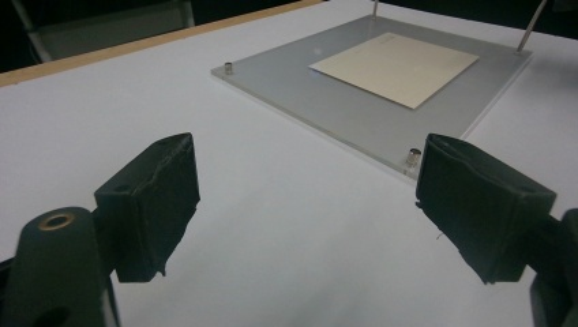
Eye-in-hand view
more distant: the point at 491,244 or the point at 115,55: The point at 115,55.
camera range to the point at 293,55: 15.2 inches.
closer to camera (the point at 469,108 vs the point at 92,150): The point at 92,150.
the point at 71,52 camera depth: 56.3 inches.
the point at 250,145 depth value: 9.4 inches.
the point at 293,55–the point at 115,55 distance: 9.8 inches.
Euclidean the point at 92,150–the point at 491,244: 10.3 inches.
